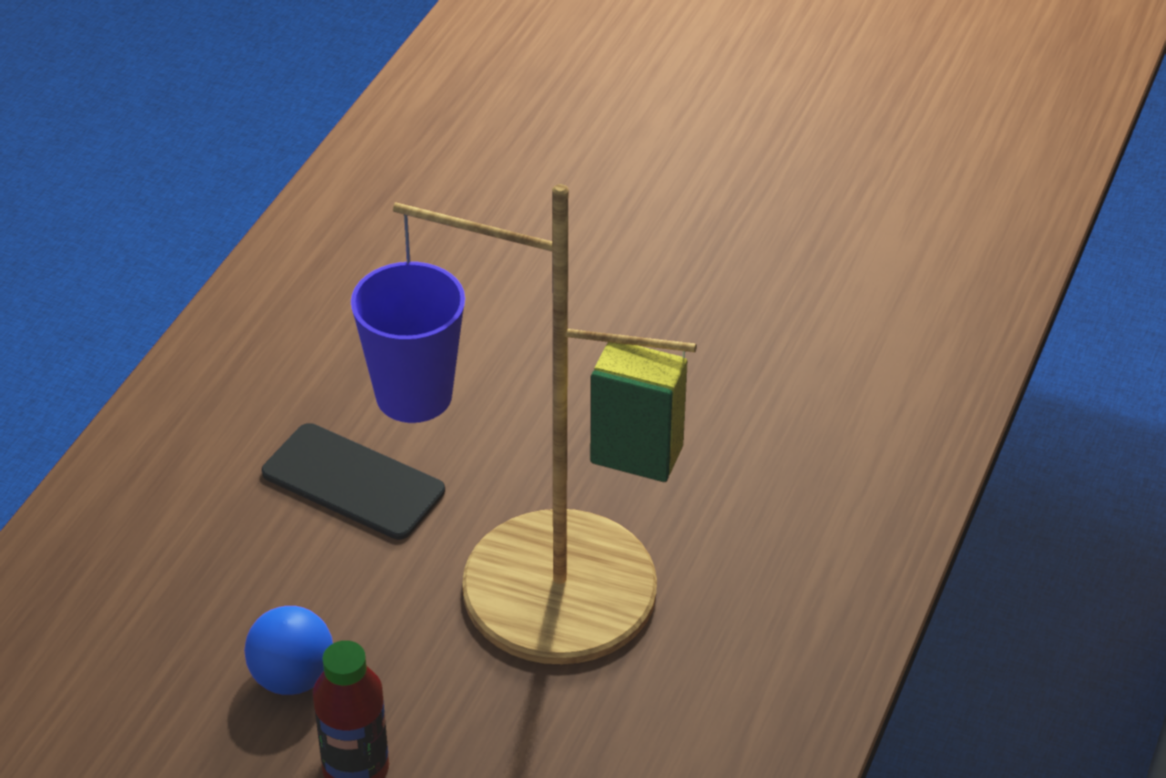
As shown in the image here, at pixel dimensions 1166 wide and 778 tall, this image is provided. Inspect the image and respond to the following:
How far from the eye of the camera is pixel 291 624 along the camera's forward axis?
1.67 m

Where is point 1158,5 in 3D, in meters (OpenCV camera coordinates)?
(0.605, -0.403, 2.352)

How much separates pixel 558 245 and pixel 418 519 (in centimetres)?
38.6

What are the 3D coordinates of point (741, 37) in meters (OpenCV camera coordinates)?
(0.164, -0.362, 2.305)

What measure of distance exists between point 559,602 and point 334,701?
0.797 feet

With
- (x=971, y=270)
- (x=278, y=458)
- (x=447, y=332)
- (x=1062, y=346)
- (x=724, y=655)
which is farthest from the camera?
(x=1062, y=346)

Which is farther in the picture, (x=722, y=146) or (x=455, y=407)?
(x=722, y=146)

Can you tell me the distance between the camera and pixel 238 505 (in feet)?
6.04

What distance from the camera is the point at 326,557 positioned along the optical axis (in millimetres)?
1801

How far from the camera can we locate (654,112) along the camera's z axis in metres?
2.22

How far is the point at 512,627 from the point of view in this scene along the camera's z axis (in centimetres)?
173.3

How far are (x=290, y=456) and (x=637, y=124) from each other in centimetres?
54.9

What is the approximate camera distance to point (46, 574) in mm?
1785

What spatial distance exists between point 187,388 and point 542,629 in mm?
416

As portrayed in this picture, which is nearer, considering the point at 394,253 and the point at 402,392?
the point at 402,392

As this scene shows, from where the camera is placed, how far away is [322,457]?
186.7 cm

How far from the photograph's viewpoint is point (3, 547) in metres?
1.80
